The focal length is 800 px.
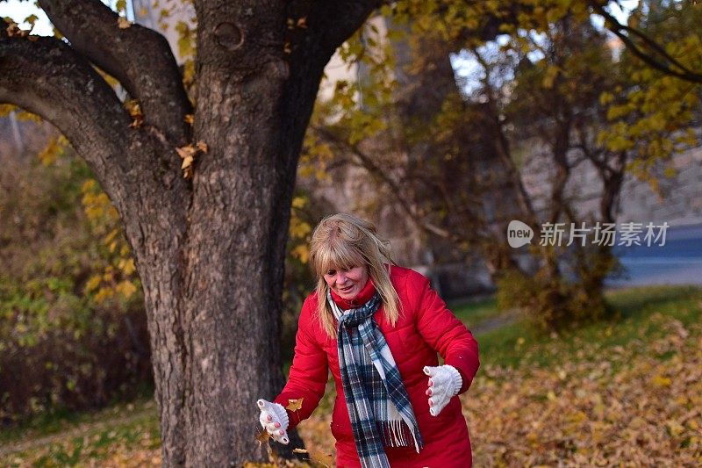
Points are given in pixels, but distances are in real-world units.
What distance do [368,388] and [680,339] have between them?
21.7 ft

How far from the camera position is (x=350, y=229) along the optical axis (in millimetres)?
2822

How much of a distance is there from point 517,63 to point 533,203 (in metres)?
2.49

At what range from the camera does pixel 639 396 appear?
608 centimetres

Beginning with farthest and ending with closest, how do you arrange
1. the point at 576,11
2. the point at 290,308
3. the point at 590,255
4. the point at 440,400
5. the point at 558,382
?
the point at 290,308 > the point at 590,255 > the point at 558,382 > the point at 576,11 > the point at 440,400

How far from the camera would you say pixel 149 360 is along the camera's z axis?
1188cm

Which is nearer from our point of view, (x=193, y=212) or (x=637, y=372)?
(x=193, y=212)

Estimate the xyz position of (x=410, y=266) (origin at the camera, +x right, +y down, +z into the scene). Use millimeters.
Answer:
(1136, 623, 15344)

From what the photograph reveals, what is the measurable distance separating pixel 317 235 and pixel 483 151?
31.6 feet

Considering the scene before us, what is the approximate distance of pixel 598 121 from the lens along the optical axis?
11156mm

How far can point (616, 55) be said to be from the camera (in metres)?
11.2

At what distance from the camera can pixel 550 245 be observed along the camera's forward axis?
10016 millimetres

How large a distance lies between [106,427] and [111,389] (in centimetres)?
202

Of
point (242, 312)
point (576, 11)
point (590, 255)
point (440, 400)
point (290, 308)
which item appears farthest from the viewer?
point (290, 308)

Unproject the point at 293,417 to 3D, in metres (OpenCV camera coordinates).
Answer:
(-0.21, 0.66, 2.89)

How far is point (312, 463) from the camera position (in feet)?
13.8

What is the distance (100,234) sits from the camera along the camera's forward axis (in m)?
12.3

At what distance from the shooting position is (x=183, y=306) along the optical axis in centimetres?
418

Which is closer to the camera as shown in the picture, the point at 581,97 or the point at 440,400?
the point at 440,400

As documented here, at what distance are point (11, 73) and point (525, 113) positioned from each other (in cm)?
835

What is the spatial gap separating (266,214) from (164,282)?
0.64 m

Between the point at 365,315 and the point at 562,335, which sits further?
the point at 562,335

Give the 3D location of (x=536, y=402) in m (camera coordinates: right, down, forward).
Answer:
(1.61, 1.46, 6.92)
